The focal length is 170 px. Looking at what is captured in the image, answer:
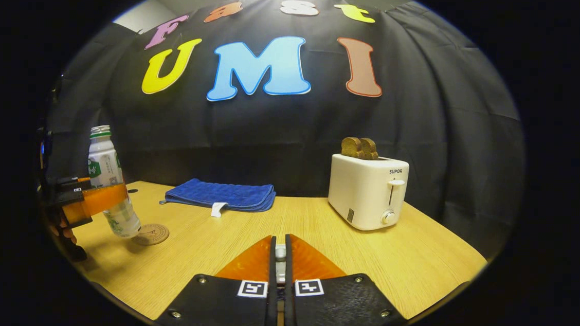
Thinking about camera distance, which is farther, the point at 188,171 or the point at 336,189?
the point at 188,171

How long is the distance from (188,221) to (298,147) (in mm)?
396

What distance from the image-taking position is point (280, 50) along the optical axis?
18.25 inches

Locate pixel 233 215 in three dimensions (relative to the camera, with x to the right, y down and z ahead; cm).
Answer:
(-13.8, 14.8, 37.2)

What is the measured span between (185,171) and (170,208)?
0.731ft

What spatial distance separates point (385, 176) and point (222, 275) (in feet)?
0.960

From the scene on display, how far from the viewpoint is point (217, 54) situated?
0.461 metres

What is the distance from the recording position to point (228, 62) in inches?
18.33

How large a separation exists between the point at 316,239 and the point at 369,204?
124 mm

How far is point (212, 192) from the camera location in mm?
452

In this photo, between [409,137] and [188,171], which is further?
[188,171]

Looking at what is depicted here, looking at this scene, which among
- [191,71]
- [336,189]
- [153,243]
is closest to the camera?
[153,243]

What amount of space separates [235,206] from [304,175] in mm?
247

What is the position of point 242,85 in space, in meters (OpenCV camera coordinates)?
(-0.153, -0.298, 0.476)

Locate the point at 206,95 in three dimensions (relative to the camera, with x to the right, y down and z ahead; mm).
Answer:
(-286, -272, 481)

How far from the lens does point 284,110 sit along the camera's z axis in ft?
1.622

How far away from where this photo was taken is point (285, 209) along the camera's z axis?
16.78 inches

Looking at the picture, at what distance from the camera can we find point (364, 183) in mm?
284

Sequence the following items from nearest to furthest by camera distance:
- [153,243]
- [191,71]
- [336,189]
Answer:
[153,243]
[336,189]
[191,71]

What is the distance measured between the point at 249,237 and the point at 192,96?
56.4 centimetres

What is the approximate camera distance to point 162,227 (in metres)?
0.243

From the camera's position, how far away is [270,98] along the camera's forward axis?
48.7 centimetres

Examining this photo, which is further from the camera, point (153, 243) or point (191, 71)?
point (191, 71)
